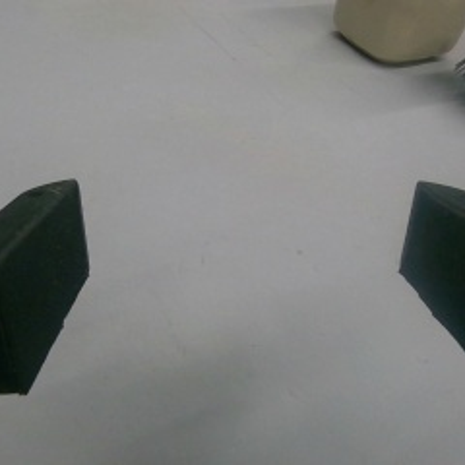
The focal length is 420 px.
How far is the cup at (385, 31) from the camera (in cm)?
30.3
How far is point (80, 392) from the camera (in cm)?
12.9
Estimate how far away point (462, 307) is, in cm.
8.4
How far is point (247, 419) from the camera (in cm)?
12.9
